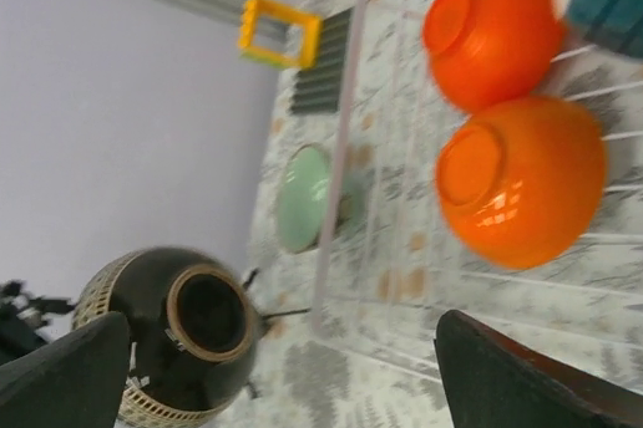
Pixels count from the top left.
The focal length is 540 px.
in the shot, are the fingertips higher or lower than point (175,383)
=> higher
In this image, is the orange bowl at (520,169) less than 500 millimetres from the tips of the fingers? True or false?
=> true
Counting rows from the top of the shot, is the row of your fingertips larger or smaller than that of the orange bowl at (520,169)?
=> larger
